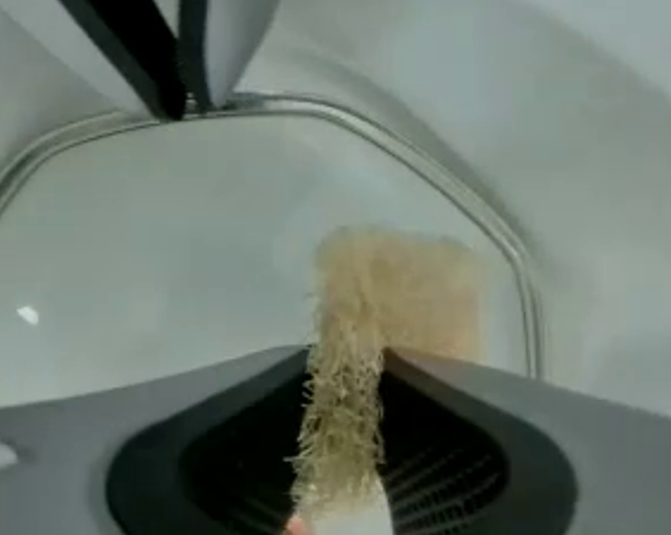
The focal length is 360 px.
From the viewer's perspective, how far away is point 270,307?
0.185 m

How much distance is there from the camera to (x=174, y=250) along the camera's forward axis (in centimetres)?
17.7

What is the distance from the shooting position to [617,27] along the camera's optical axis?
81 mm

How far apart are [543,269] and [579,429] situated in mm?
120

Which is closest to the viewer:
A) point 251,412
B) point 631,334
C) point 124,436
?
point 124,436

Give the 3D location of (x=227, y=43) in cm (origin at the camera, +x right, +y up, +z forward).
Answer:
(-2.9, 5.6, 7.9)

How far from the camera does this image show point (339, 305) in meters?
0.115

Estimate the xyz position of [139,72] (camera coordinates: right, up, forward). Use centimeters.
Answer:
(-5.5, 5.1, 8.2)

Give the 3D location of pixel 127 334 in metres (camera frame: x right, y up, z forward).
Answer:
(-0.117, -0.042, 0.196)

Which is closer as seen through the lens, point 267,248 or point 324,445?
point 324,445

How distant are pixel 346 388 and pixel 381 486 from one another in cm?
3.3

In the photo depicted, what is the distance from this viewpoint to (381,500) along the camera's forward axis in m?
0.105

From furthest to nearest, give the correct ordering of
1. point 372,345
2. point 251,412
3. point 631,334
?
point 631,334 → point 372,345 → point 251,412

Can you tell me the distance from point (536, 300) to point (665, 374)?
73mm

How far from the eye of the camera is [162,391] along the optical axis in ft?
0.261

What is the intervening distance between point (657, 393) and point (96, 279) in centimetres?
29.0

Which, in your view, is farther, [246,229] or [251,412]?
[246,229]

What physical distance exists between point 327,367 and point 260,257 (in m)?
0.083

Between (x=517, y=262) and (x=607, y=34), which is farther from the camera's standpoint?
(x=517, y=262)

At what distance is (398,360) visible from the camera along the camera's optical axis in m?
0.107

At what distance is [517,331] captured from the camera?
17.4 centimetres

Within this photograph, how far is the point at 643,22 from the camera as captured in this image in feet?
0.251

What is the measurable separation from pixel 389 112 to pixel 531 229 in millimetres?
85
